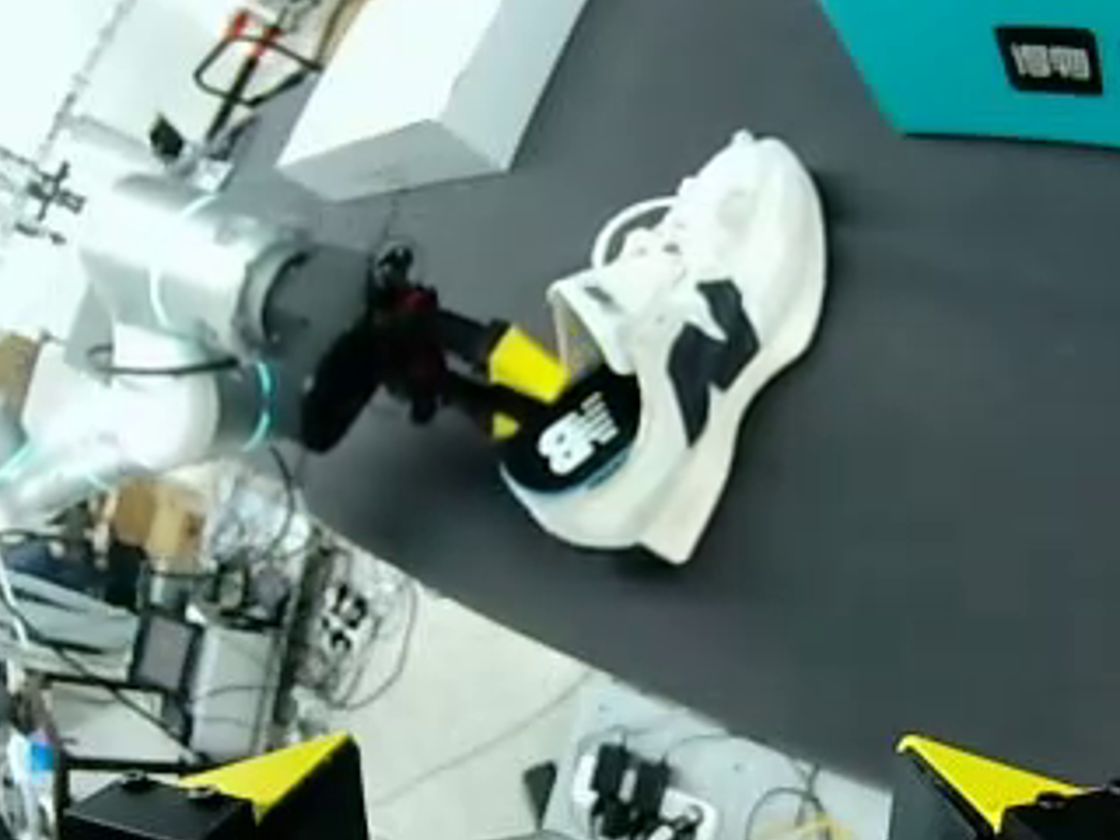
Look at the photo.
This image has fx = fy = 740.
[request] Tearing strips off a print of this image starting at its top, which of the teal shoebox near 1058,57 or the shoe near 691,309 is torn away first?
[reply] The teal shoebox.
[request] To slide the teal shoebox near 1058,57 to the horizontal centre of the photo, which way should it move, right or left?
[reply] Left.
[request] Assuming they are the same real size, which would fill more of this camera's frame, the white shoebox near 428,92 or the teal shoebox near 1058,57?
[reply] The teal shoebox.
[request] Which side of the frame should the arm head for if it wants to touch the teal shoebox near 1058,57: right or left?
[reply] Right.
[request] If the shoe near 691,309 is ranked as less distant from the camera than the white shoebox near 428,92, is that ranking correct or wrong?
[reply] Correct.
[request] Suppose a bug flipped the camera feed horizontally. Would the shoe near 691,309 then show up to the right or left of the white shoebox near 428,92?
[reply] Left.
